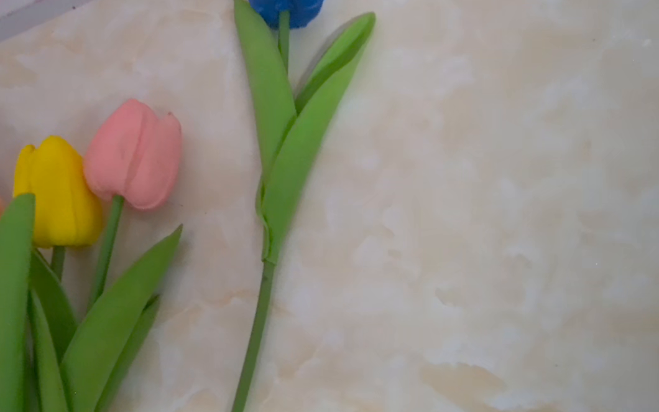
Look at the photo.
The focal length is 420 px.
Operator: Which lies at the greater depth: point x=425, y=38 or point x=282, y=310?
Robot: point x=425, y=38
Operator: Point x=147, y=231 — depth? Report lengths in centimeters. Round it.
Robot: about 18 centimetres
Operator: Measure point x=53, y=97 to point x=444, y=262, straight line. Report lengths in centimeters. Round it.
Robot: about 21 centimetres
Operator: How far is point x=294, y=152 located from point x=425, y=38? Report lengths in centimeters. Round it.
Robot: about 8 centimetres
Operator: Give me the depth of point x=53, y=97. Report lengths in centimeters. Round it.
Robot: about 20 centimetres
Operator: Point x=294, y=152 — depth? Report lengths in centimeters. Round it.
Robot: about 18 centimetres
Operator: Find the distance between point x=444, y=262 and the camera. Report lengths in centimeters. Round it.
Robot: about 17 centimetres
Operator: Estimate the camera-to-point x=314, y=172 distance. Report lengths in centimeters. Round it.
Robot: about 19 centimetres
